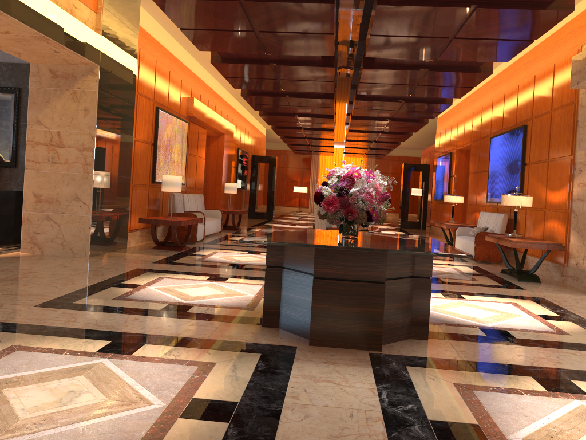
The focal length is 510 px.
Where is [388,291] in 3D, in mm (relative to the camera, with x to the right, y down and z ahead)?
(716, 684, 3789)

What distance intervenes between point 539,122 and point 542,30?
2.79 meters

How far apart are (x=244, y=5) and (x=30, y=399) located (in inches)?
195

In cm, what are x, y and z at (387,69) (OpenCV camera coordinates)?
(160, -222, 862)

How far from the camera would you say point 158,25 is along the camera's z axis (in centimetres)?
968

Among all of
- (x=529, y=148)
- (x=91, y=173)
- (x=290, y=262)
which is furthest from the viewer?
(x=529, y=148)

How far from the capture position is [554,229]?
7851 mm

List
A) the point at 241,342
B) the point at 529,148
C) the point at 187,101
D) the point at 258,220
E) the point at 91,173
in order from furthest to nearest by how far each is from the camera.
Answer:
1. the point at 258,220
2. the point at 187,101
3. the point at 529,148
4. the point at 91,173
5. the point at 241,342

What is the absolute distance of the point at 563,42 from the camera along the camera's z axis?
26.1 feet

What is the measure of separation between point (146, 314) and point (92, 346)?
901mm

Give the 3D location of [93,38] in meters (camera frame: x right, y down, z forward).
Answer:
(-2.75, -2.22, 6.99)

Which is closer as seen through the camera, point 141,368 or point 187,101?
point 141,368

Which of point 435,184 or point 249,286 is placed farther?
point 435,184

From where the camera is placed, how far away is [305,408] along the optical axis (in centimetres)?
258

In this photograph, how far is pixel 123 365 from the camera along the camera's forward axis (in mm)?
3034

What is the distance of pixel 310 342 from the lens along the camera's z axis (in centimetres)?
365

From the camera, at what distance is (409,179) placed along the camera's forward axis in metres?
19.4

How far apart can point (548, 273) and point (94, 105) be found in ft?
24.3

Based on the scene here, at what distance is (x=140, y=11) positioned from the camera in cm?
879

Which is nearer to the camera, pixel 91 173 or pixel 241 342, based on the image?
pixel 241 342

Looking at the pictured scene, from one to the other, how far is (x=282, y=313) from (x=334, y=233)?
964 mm

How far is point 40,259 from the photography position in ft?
22.3

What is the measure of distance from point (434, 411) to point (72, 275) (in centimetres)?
454
